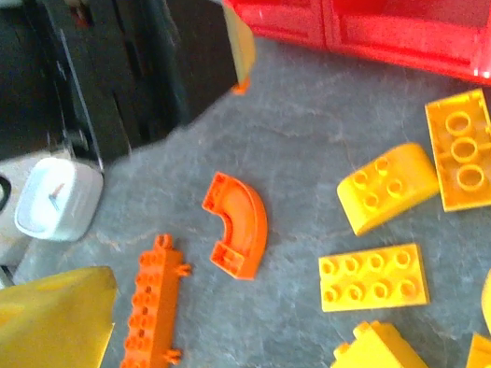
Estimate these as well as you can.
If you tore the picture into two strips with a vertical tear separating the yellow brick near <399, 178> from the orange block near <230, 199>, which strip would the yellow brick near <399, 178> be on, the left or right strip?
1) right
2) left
1) right
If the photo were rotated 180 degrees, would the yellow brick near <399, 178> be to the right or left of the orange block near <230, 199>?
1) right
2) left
2) left
